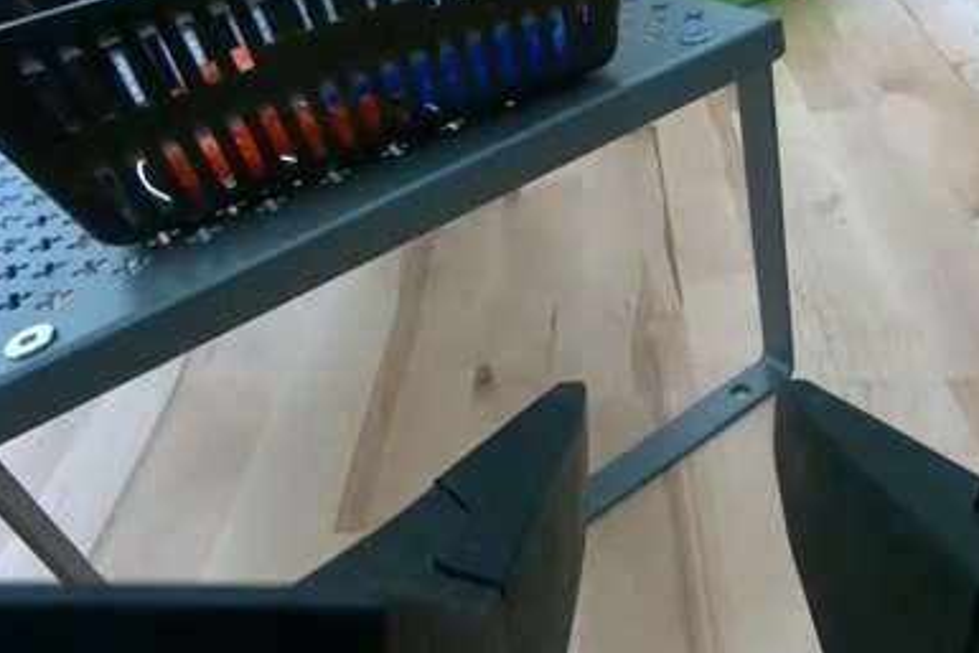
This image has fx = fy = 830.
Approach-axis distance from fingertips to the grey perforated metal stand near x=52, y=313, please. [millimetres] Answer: 55 mm.
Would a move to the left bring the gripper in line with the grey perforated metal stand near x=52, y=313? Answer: Yes.
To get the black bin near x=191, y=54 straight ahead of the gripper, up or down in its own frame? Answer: Up.
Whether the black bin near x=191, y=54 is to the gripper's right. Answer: No.
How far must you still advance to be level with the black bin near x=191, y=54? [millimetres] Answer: 67 mm.
